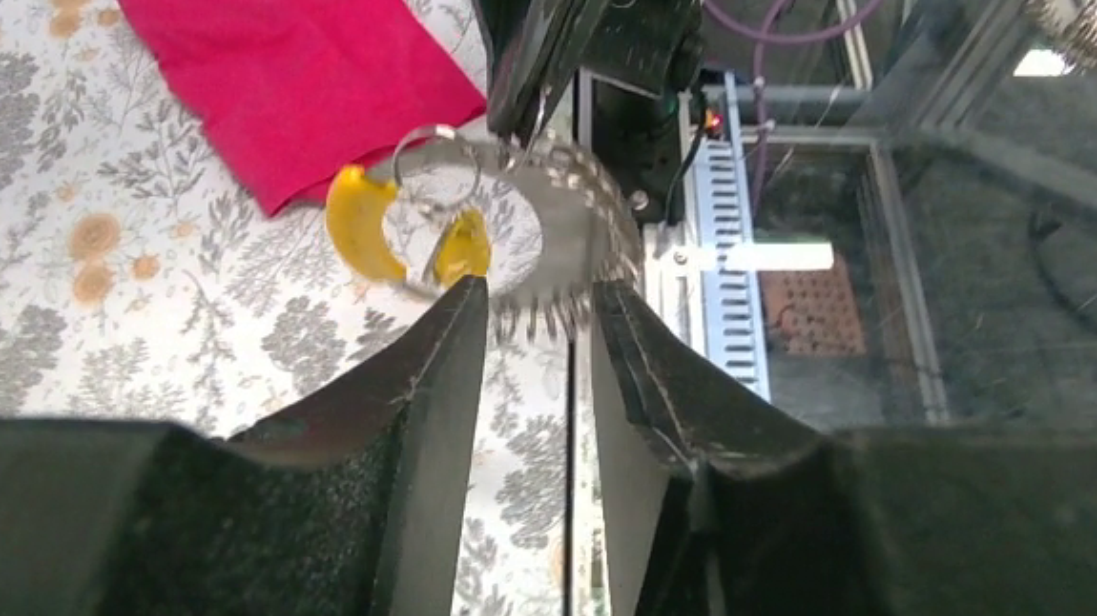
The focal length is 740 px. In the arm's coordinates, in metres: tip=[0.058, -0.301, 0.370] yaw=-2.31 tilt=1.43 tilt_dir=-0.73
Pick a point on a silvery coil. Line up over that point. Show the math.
Silvery coil: at (546, 233)
Spot straight below the gripper: (550, 539)
Error right in the picture ≈ 0.003 m
Error up in the picture ≈ 0.027 m
Picture right, in the arm's axes = (cos(yaw), sin(yaw)) = (cos(-2.31), sin(-2.31)) = (-0.674, -0.739)
Picture up, in the arm's axes = (-sin(yaw), cos(yaw)) = (0.739, -0.674)
Move = error right · picture right + error up · picture up = 0.003 · (-0.674, -0.739) + 0.027 · (0.739, -0.674) = (0.018, -0.020) m
Goal = tip + move = (0.058, -0.301) + (0.018, -0.020) = (0.076, -0.321) m
Distance to move = √(0.018² + (-0.020)²) = 0.027 m
Lined up before moving (within 0.02 m)? 0.027 ≥ 0.02, so no
